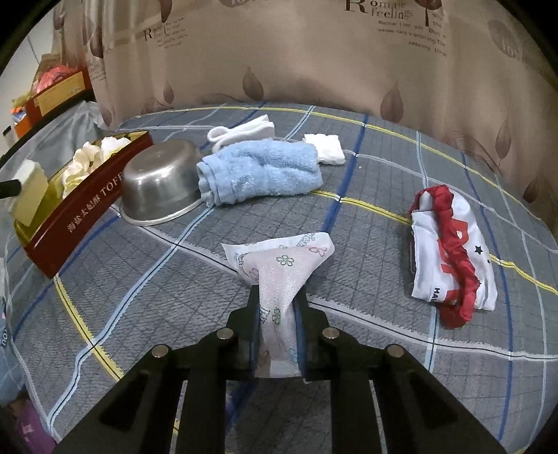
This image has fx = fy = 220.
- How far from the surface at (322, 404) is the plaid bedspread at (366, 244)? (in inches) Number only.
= 4.7
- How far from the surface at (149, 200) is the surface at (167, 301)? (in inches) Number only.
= 4.1
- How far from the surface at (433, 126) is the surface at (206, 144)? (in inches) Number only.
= 15.9
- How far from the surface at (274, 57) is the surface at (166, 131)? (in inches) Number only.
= 10.2
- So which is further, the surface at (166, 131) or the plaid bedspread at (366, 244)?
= surface at (166, 131)
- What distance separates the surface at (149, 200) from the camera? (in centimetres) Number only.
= 17.5
